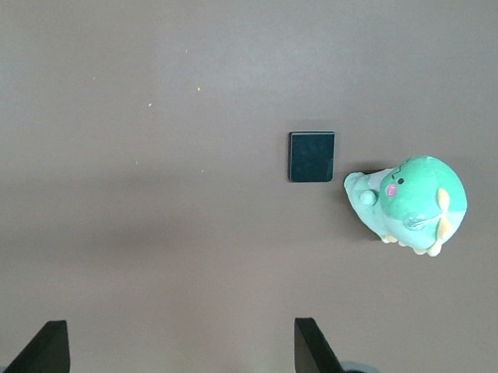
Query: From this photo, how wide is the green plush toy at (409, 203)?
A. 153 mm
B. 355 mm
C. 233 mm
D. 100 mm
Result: A
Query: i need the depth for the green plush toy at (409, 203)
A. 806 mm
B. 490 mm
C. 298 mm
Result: B
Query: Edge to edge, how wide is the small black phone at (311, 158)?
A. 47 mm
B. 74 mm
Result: B
